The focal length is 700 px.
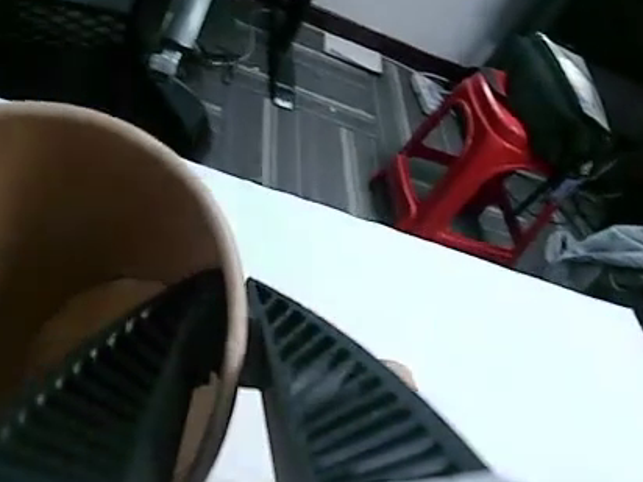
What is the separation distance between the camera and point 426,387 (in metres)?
0.488

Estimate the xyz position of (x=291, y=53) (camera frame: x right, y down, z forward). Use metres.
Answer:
(-0.092, -0.572, 2.113)

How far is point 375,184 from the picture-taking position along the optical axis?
1.915 m

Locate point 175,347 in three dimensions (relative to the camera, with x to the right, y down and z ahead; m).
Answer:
(-0.022, 0.016, 0.108)

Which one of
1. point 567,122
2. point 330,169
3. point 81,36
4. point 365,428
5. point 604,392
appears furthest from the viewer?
point 330,169

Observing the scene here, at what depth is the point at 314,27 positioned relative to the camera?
92.70 inches

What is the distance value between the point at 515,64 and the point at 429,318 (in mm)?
1326

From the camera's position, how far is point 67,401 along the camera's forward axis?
9.4 centimetres

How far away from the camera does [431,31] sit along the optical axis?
2440 mm

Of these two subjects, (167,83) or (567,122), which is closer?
(167,83)

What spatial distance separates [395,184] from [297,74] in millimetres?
516

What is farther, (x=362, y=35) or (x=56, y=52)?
(x=362, y=35)

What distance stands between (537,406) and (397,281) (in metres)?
0.130

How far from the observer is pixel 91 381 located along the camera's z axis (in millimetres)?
99

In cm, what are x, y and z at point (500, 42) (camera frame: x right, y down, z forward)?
(62.6, -69.6, 247.6)

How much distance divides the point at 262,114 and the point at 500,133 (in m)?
0.636

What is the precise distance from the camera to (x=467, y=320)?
1.806 ft

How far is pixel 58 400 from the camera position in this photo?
0.310 feet

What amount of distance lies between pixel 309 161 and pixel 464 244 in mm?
448

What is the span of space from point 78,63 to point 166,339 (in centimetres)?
75.1

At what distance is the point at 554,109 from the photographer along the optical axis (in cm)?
158.7

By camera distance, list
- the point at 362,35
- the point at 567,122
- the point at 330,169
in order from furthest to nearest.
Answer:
the point at 362,35, the point at 330,169, the point at 567,122

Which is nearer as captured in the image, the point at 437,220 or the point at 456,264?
the point at 456,264
